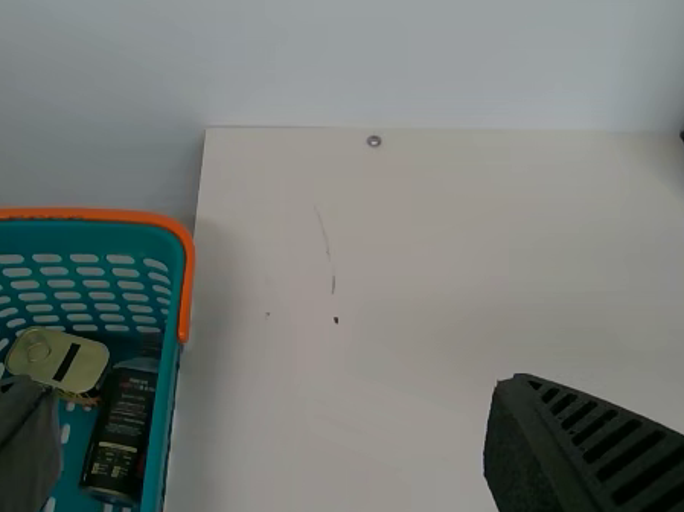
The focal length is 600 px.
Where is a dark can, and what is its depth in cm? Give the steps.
Location: (111, 477)
Endpoints: (107, 500), (140, 366)
Apparent span = sqrt((140 - 107)**2 + (500 - 366)**2) = 138 px
True span ~ 12.3 cm
Depth = focal length * true span / apparent span = 600 * 12.3 / 138 = 53.5 cm
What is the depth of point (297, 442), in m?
0.46
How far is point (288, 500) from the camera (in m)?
0.43
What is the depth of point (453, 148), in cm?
59.3
